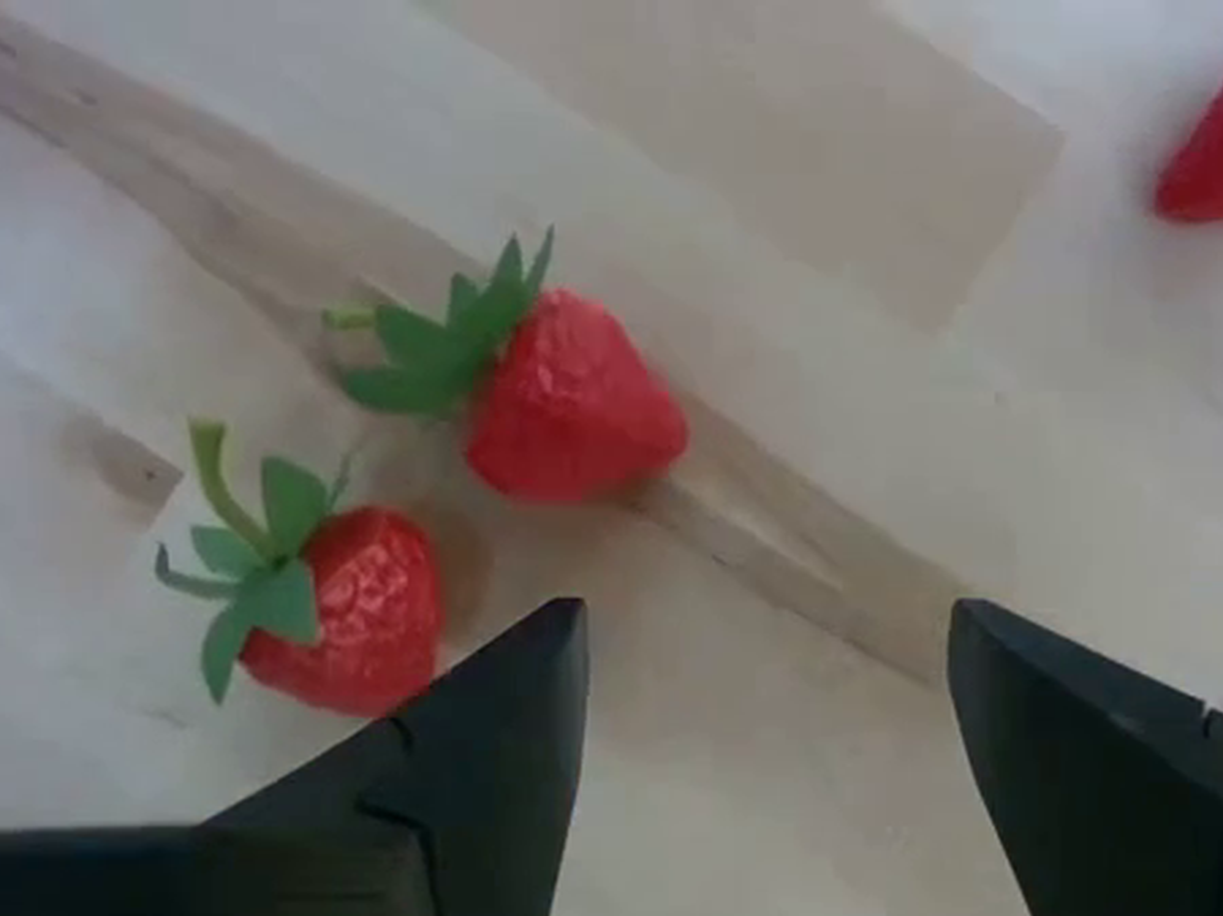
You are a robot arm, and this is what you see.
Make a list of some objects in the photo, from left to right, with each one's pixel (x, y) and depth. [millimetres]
red strawberry: [341, 612]; 122 mm
red strawberry: [566, 409]; 125 mm

